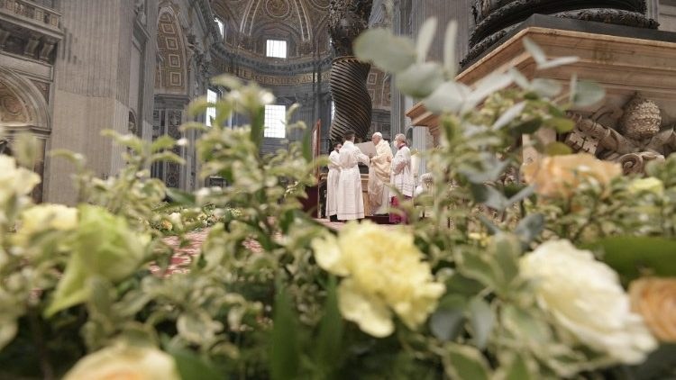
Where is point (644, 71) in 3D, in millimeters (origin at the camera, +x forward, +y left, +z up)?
(1245, -986, 381)

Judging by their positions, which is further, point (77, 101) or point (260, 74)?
point (260, 74)

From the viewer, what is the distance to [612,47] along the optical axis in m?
1.20

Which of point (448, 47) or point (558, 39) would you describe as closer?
point (448, 47)

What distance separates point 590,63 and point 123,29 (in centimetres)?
838

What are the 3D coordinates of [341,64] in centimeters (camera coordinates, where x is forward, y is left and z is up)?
(670, -5, 217)

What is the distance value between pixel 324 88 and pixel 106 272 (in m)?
18.8

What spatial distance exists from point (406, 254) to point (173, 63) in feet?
48.1

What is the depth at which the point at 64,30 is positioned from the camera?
22.1 ft

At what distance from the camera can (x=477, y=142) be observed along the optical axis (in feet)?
0.96

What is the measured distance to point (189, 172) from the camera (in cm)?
1282

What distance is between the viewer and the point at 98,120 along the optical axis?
23.0ft

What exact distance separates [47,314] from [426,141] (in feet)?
22.5

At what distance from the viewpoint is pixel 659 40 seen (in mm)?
1249

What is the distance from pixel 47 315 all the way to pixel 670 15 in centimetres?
598

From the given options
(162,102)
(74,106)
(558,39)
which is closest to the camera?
(558,39)

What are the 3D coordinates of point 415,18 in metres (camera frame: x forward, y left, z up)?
(7.63, -1.53, 3.38)

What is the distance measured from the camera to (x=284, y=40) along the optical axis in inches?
807

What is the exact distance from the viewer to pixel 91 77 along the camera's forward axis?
7016mm

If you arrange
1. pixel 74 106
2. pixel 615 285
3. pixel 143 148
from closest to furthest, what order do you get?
pixel 615 285 < pixel 143 148 < pixel 74 106

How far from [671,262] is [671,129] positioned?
4.43ft

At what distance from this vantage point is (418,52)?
0.90 feet

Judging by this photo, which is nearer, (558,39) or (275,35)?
(558,39)
